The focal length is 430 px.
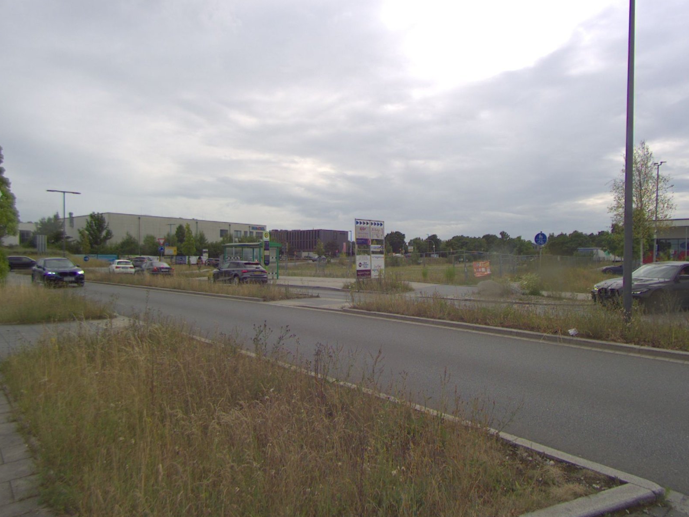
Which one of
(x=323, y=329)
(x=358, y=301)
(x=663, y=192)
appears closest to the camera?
(x=323, y=329)

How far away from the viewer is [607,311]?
8.42 metres

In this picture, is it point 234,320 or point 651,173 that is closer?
point 234,320

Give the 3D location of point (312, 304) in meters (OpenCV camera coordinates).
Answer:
(-0.96, 1.33, 12.70)

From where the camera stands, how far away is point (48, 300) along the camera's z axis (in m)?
11.9

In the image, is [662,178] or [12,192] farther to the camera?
[662,178]

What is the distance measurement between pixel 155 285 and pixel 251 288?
790cm

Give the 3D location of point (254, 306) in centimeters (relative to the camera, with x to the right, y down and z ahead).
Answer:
(-264, 136, 1255)

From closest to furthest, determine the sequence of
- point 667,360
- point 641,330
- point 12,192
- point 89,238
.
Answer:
point 667,360
point 641,330
point 12,192
point 89,238

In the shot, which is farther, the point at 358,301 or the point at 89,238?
the point at 89,238

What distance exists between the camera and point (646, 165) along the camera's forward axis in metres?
19.7

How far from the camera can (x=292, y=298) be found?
567 inches

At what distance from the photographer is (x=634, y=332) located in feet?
23.7

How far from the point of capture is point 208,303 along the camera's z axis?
13798 millimetres

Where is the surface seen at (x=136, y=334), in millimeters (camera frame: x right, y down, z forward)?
(-3457, 1226, 7110)

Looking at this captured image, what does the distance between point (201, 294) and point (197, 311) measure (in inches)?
198

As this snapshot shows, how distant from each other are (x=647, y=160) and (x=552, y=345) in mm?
17802

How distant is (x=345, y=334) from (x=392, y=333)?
996 millimetres

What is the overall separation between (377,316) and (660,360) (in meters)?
5.77

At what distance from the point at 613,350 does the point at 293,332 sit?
563 cm

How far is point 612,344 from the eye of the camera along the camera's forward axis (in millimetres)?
7007

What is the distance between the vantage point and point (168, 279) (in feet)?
69.4

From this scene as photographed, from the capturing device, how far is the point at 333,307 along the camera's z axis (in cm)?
1193
